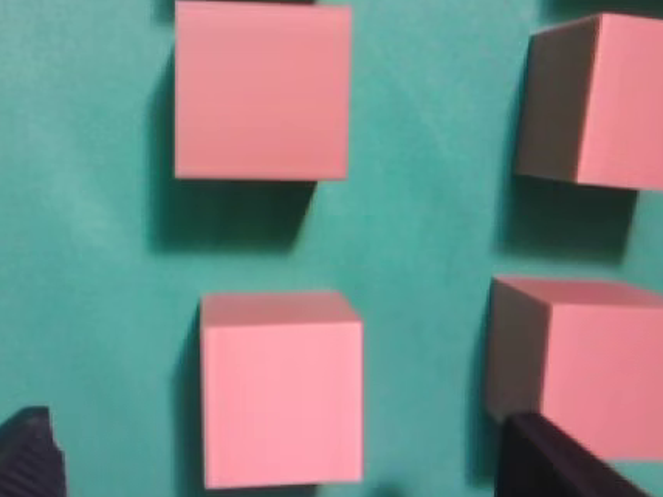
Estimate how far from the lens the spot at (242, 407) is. I'd estimate 5.6in.
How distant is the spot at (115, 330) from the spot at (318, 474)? My estimate is 2.1in.
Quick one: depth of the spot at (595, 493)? It's 3.7in away.
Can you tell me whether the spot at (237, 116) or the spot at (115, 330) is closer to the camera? The spot at (237, 116), it seems.
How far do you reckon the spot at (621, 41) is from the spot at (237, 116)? Approximately 2.8in.
